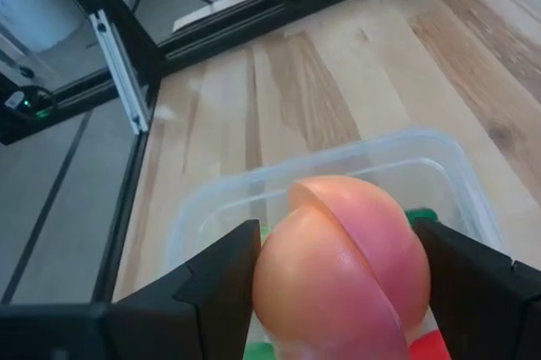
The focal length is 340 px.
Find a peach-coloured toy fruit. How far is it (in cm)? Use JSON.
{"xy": [342, 265], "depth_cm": 7.6}
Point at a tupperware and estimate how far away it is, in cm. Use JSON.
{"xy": [387, 166], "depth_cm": 19.2}
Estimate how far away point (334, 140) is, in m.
0.300
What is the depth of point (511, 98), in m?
0.263
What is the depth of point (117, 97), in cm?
49.2
